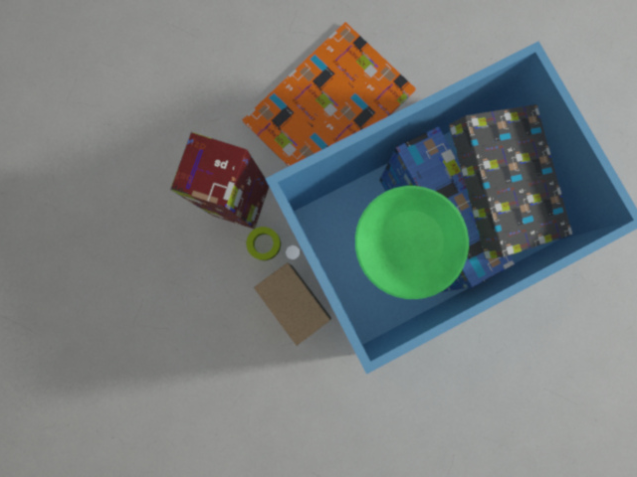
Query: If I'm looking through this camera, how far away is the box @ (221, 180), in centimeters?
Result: 64.5 cm
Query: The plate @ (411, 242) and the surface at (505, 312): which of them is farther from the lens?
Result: the surface at (505, 312)
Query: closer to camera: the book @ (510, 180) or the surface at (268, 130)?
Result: the book @ (510, 180)
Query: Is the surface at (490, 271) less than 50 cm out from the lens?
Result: no
